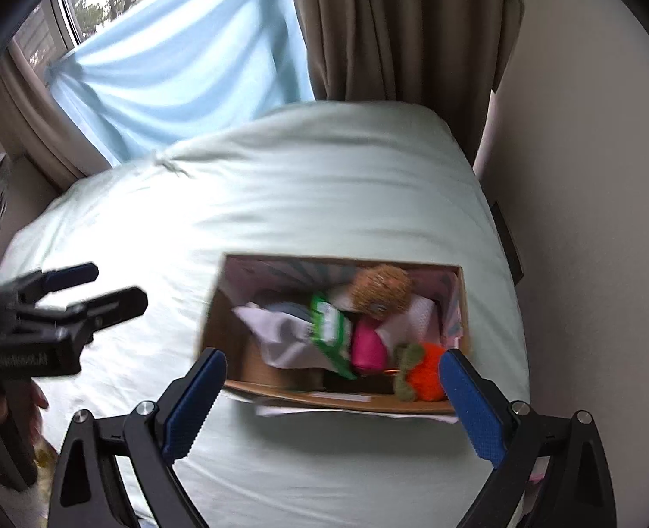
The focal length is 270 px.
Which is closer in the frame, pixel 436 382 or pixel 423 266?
pixel 436 382

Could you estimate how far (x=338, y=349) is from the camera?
27.7 cm

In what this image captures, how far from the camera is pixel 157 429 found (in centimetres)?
6.1

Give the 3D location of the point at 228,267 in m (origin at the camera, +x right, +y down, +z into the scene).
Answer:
(-0.133, 0.004, 0.348)

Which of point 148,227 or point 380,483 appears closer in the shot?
point 380,483

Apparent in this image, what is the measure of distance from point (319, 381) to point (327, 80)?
2.331 feet

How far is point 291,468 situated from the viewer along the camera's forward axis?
0.275 meters

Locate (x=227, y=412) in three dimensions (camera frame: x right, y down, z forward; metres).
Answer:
(-0.145, 0.217, 0.327)

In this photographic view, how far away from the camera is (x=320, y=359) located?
27.4 cm

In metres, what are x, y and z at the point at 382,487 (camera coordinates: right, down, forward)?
(0.075, 0.289, 0.245)

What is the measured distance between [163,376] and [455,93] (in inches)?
40.13

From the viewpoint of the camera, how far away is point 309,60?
1.836 feet

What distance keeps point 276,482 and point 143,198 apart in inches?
30.09

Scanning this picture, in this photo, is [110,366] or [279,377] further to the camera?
[110,366]

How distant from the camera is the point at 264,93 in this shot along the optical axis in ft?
2.699

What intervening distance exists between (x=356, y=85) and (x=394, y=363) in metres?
0.686

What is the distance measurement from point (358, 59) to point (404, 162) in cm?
34.2

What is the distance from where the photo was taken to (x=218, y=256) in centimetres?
46.7

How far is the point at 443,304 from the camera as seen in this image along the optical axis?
0.328 meters

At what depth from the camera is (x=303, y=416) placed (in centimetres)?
31.4

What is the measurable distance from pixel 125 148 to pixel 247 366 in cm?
126.7

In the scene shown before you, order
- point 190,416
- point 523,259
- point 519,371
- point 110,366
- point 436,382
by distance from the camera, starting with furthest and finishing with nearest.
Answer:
point 523,259 > point 110,366 > point 519,371 > point 436,382 > point 190,416

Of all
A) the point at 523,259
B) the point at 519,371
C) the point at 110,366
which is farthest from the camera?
the point at 523,259
